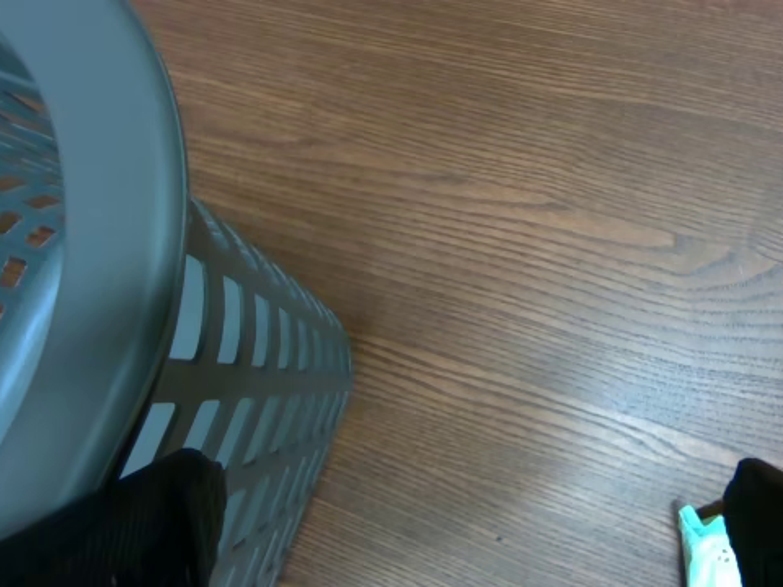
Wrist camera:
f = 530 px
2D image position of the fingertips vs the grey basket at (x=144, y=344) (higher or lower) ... lower
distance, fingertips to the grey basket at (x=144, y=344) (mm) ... 57
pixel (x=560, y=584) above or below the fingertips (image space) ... below
